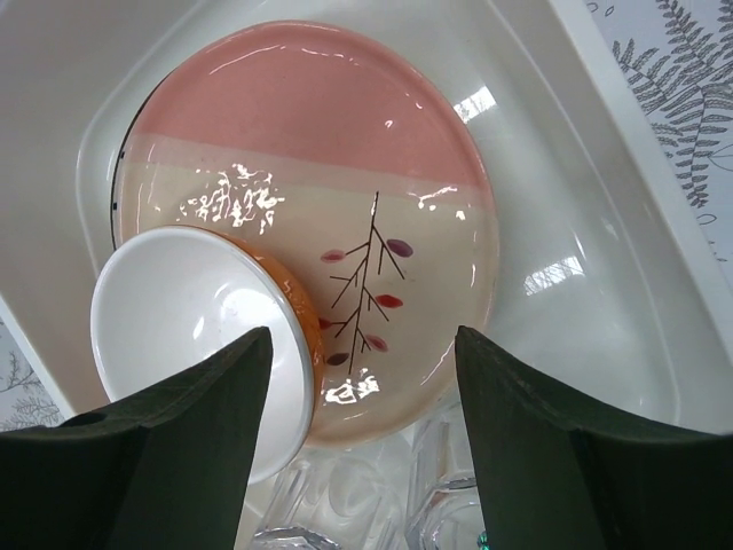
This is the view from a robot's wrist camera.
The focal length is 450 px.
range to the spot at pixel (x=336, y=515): 20.8 cm.
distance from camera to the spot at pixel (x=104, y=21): 21.0 cm.
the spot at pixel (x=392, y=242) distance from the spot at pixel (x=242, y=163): 8.6 cm.
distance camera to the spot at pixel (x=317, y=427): 23.4 cm.
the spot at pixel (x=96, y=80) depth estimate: 23.6 cm.
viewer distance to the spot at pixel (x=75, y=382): 22.8 cm.
